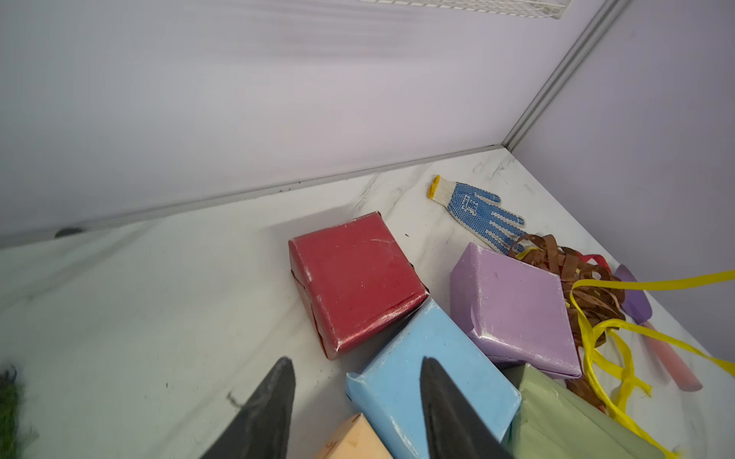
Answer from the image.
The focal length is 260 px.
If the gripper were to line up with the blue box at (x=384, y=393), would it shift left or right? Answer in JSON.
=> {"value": "right"}
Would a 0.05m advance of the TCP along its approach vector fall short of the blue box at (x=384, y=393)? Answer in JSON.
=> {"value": true}
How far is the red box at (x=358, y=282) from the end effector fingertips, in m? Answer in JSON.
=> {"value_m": 0.213}
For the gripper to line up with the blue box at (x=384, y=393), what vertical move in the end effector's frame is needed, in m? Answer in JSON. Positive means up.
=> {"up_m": -0.157}
